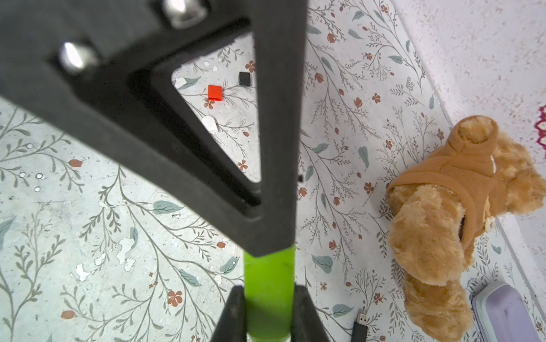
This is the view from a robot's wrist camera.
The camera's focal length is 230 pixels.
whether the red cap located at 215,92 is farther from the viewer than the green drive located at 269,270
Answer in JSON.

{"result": true}

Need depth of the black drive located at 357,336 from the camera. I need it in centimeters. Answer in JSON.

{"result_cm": 29.9}

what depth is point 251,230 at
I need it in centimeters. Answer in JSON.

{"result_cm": 7.2}

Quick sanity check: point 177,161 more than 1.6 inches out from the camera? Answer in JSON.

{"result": true}

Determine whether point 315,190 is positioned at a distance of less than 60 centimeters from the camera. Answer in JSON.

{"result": true}

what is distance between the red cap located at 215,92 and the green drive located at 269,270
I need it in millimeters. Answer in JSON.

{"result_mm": 252}

